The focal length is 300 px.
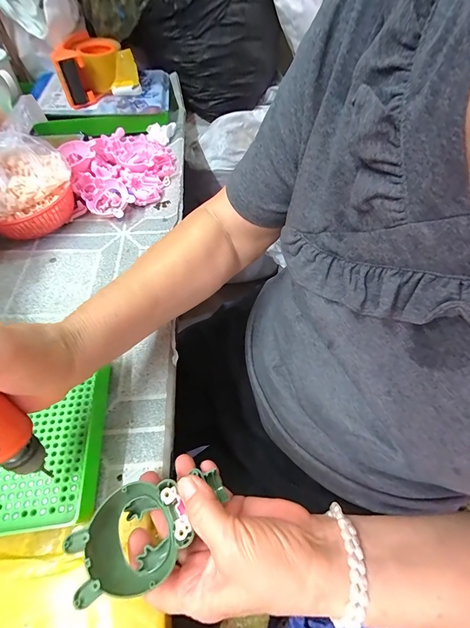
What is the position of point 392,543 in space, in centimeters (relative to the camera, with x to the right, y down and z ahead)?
(10.8, 15.7, 20.7)

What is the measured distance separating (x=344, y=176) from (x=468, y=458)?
206 mm

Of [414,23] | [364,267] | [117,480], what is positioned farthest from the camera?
[117,480]

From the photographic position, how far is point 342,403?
281 mm

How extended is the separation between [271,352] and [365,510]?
19.7cm

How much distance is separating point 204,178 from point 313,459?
0.620 metres

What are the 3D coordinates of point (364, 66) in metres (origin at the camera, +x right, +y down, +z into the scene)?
(0.079, -0.150, 0.184)

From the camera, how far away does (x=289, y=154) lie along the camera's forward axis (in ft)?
0.839

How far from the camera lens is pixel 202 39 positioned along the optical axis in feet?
1.888

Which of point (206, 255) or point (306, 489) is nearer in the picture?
point (206, 255)

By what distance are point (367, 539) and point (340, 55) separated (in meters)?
0.325

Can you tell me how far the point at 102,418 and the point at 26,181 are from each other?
31.6cm

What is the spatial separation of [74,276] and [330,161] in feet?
1.086

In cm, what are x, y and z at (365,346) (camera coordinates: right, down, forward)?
(10.2, 2.5, 23.6)

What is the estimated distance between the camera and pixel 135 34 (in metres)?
0.550

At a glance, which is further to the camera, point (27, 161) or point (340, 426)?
point (27, 161)

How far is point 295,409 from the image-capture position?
13.17 inches

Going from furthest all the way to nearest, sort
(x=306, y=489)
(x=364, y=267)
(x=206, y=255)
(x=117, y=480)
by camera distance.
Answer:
(x=306, y=489) → (x=206, y=255) → (x=117, y=480) → (x=364, y=267)

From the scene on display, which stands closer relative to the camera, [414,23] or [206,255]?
[414,23]

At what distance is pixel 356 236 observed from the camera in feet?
0.736

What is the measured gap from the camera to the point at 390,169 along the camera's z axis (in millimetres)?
186

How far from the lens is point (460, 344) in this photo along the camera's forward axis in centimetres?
18.4

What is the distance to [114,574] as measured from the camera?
18.7cm
